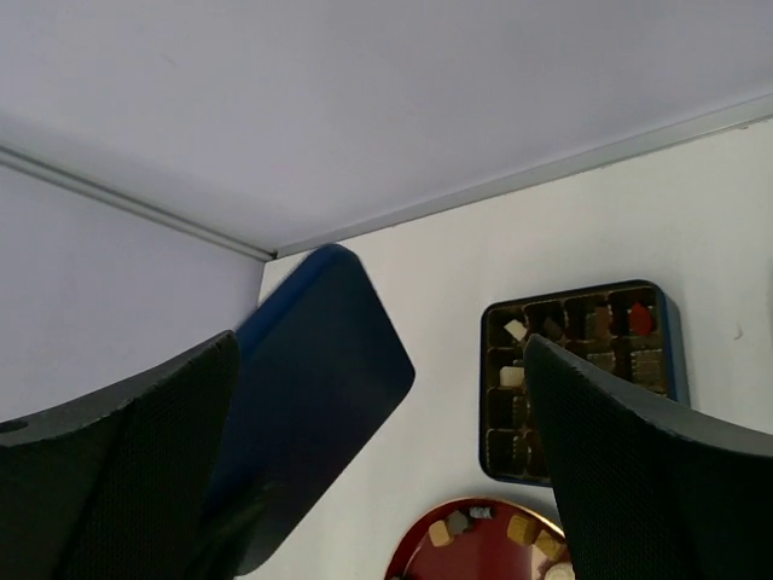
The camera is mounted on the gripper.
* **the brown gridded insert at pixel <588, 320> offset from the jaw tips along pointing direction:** 20 cm
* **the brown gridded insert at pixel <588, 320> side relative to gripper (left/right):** right
